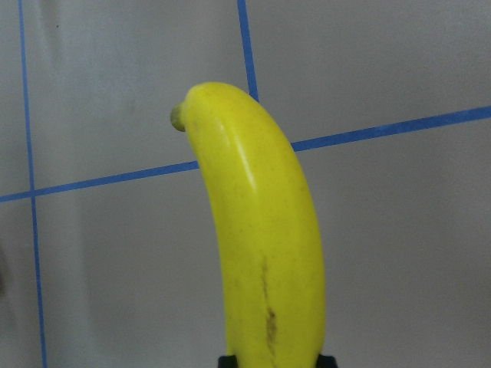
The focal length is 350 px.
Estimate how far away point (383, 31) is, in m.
0.34
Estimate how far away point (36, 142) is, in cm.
56.0
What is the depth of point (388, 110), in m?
0.33
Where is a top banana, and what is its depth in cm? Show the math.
Pixel: (263, 211)
Edges: (217, 235), (314, 211)
Span in pixels = sqrt((314 - 217)**2 + (235 - 211)**2) = 100 px
Real span ~ 3.5 cm
Depth = focal length * real span / span in pixels = 350 * 3.5 / 100 = 12.2 cm
